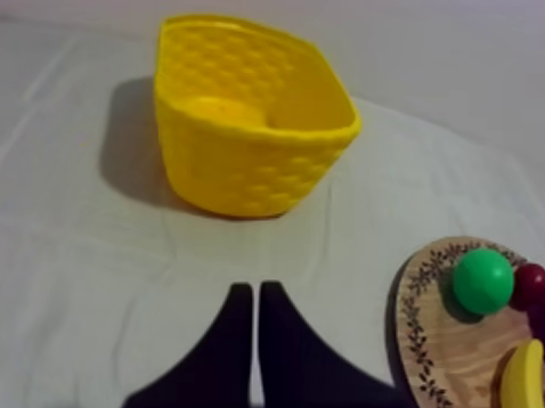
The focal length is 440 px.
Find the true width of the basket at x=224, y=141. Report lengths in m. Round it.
0.18 metres.
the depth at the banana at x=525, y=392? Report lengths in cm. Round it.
31 centimetres.
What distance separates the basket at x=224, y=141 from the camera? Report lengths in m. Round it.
0.35 metres.
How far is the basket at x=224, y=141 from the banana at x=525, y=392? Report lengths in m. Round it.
0.35 metres.
